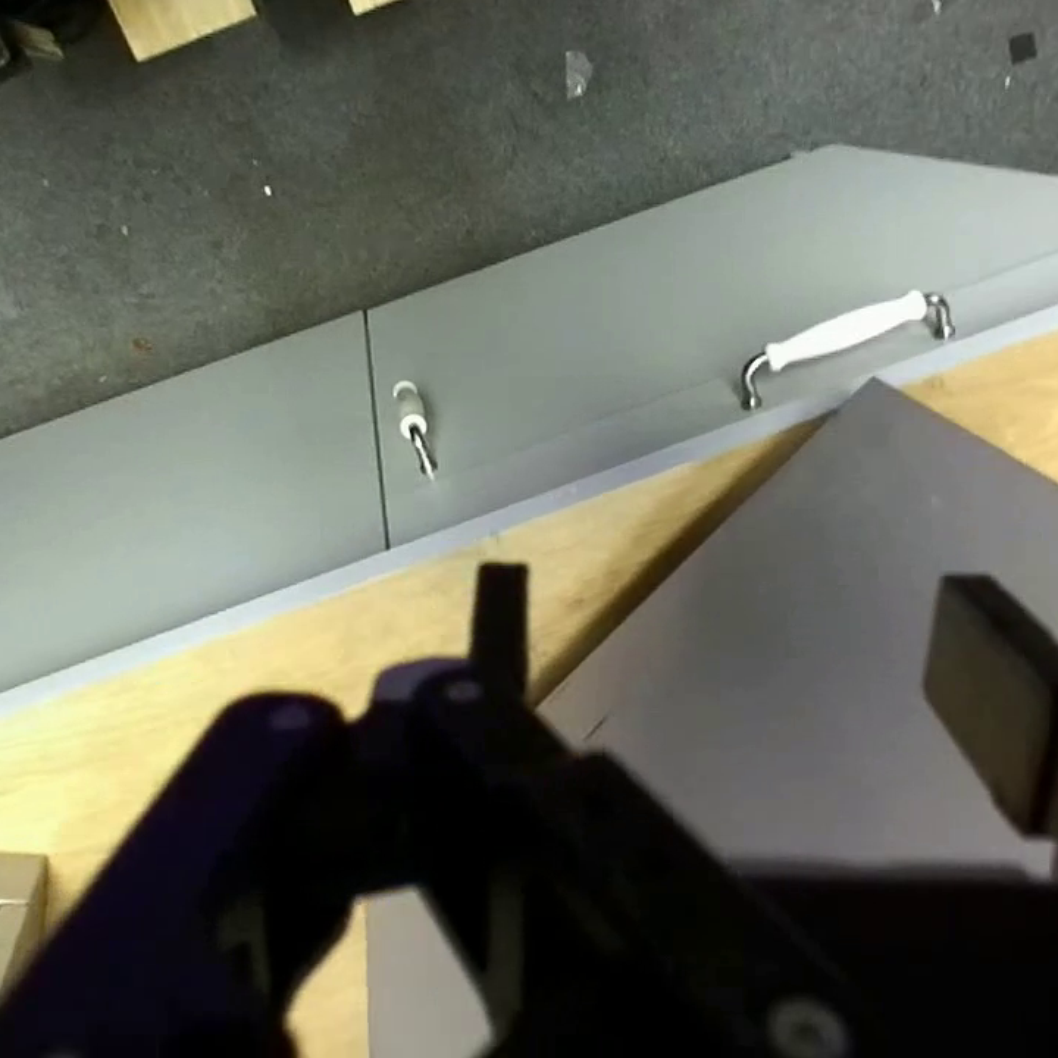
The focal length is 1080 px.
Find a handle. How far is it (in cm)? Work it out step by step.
Pixel: (877, 318)
Opposite edges: (766, 360), (927, 301)
Span in pixels = √((927 − 766)² + (360 − 301)²) = 171 px
True span ≈ 10.8 cm
Distance from the camera = focal length × true span ÷ span in pixels = 1080 × 10.8 ÷ 171 = 68.2 cm
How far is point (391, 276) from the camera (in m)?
1.57
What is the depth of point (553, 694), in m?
0.56
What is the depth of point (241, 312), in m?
1.56
